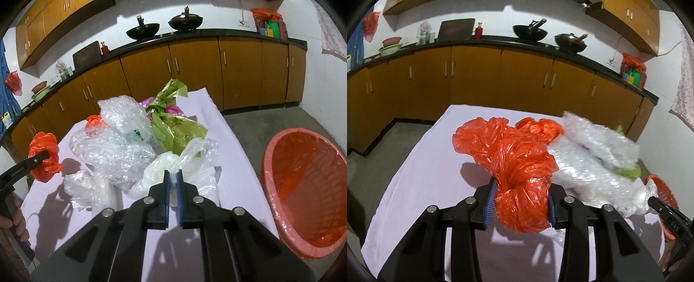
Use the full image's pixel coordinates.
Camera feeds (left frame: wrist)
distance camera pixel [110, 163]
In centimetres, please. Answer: Maybe 15.1 centimetres.
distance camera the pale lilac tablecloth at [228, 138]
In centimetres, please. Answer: Maybe 21.5 centimetres.
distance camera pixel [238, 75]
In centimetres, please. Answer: Maybe 90.4 centimetres.
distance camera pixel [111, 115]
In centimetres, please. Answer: Maybe 20.2 centimetres.
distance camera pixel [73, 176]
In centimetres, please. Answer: Maybe 14.7 centimetres.
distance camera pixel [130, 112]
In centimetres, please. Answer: Maybe 18.9 centimetres.
